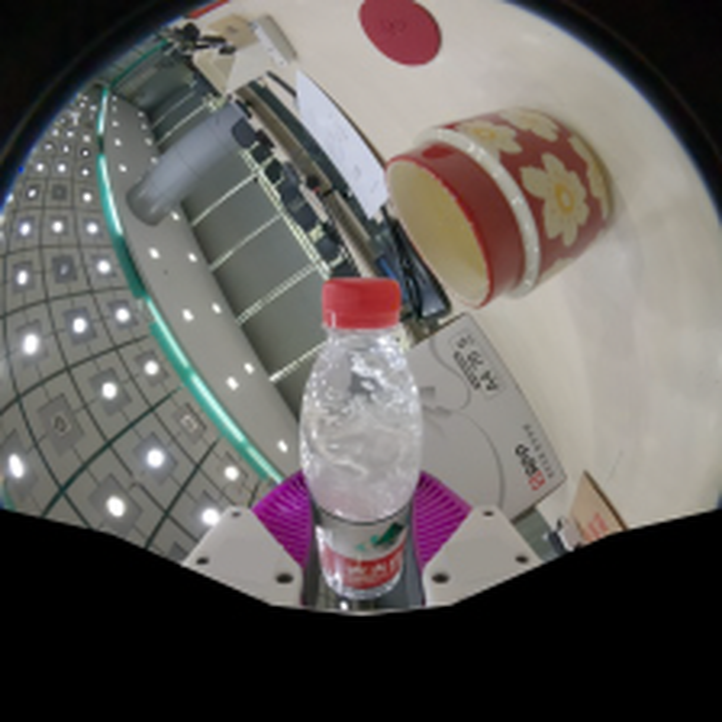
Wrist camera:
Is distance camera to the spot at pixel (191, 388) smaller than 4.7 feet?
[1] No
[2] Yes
[1] No
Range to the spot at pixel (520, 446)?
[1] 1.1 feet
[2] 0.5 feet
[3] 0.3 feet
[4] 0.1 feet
[1] 1.1 feet
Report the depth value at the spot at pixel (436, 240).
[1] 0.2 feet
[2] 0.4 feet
[2] 0.4 feet
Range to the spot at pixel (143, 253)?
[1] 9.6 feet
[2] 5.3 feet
[1] 9.6 feet
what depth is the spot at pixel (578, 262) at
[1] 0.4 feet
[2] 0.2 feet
[1] 0.4 feet
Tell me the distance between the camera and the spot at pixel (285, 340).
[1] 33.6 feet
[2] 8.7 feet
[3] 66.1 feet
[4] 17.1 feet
[4] 17.1 feet
